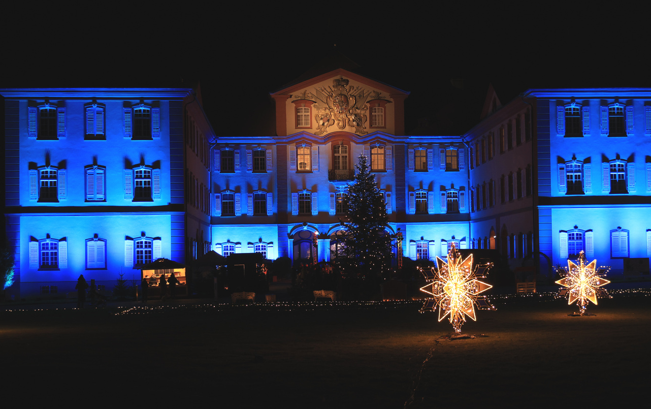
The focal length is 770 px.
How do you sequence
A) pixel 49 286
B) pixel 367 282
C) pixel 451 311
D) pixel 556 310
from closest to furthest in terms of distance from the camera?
pixel 451 311, pixel 556 310, pixel 367 282, pixel 49 286

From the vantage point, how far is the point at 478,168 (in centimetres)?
5922

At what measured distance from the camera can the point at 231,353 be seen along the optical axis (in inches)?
598

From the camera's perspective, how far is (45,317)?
28071 mm

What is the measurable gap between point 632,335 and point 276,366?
8148 mm

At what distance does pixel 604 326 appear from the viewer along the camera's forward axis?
18.7 metres

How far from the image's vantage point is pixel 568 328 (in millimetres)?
18485

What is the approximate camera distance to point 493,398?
380 inches

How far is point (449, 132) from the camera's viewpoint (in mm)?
62316

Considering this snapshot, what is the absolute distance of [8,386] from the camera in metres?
11.8

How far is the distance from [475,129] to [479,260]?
17.1 meters

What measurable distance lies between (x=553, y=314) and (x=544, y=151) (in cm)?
2293

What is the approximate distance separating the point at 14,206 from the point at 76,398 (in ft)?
114

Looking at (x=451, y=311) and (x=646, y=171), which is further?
(x=646, y=171)

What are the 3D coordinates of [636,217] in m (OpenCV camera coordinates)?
(18.24, 0.74, 44.56)

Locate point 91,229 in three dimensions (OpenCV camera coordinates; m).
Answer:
(-12.71, 1.37, 42.49)

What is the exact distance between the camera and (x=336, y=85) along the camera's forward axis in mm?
58967

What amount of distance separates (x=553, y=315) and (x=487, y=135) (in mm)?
35246

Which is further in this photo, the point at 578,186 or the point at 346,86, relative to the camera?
the point at 346,86

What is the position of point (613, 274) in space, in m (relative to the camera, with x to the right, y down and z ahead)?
(16.82, 4.06, 44.28)

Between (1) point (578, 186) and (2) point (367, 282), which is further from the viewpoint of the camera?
(1) point (578, 186)

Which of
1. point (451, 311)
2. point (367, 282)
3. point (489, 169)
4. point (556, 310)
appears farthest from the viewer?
point (489, 169)

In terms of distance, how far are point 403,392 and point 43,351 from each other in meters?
9.37
